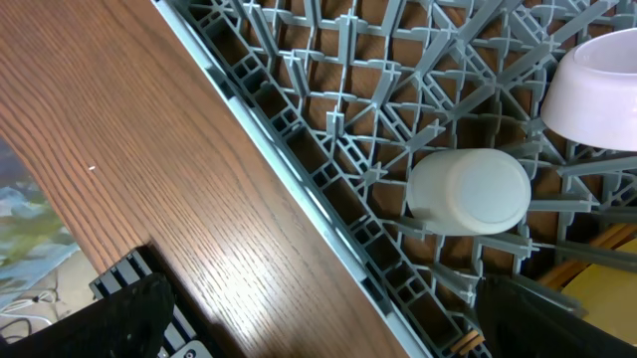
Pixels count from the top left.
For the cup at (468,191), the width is 5.9 centimeters.
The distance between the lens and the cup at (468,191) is 21.2 centimeters.
